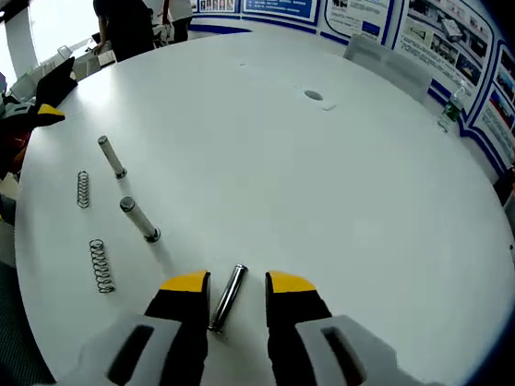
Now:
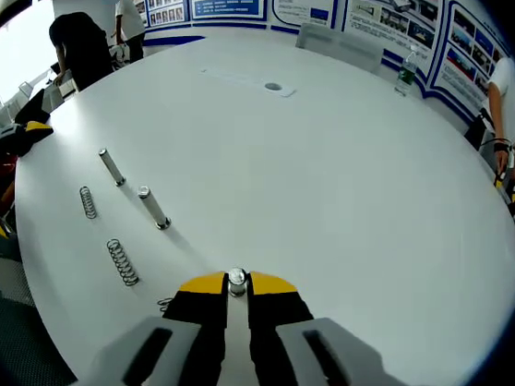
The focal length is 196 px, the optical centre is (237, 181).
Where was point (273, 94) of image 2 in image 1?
[312, 104]
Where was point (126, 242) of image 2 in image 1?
[111, 243]
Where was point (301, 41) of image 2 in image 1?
[349, 52]
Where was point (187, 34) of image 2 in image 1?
[235, 26]
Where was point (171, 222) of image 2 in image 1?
[160, 234]
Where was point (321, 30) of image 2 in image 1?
[371, 46]
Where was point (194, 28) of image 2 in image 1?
[242, 20]
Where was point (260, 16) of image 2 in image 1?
[311, 20]
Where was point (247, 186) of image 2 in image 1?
[258, 212]
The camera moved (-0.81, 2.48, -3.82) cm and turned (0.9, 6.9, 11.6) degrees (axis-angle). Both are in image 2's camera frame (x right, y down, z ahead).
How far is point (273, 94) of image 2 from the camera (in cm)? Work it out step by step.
In image 1: (312, 104)
Lens distortion: too large to triangulate
Depth ≈ 37.5 cm
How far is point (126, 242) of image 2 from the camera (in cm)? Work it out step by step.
In image 1: (111, 243)
Lens distortion: too large to triangulate
Depth ≈ 17.7 cm
